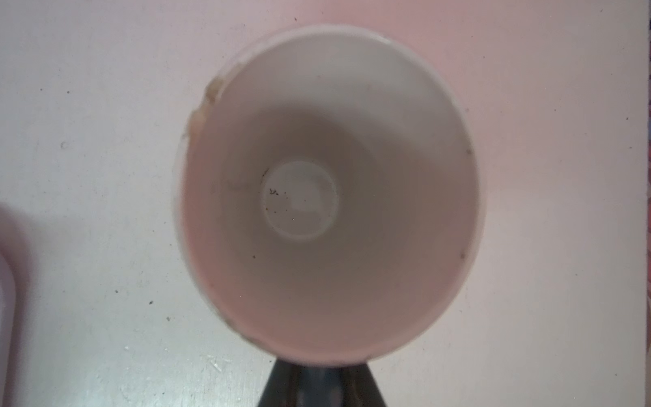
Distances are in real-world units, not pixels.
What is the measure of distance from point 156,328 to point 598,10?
384 millimetres

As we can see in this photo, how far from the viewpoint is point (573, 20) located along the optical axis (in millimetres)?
216

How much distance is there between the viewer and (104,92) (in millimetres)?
148

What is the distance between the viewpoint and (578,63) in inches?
8.51

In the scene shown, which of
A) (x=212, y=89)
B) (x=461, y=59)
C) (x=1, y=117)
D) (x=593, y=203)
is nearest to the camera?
(x=212, y=89)

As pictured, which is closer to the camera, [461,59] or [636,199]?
[461,59]

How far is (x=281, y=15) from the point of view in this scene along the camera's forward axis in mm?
169

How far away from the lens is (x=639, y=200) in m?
0.227

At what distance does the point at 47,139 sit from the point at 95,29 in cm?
6.4

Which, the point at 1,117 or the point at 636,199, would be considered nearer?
the point at 1,117

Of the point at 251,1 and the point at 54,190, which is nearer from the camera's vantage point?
the point at 54,190

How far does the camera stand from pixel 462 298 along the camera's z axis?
195 mm

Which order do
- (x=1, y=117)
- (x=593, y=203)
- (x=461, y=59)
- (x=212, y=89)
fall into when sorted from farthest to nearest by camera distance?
(x=593, y=203)
(x=461, y=59)
(x=1, y=117)
(x=212, y=89)

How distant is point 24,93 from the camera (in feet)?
0.461

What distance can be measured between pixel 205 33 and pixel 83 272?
14.6 cm

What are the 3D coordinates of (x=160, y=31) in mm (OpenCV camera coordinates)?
(-98, -96, 154)

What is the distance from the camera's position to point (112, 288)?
150 mm

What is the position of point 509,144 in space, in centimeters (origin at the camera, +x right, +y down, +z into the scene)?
(13.5, -4.1, 20.3)

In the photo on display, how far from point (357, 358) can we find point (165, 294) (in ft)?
0.439

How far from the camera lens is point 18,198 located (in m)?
0.140

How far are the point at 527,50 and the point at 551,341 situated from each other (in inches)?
7.96

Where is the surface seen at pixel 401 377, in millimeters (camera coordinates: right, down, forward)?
(50, 107, 185)

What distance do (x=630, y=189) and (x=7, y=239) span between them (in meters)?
0.419
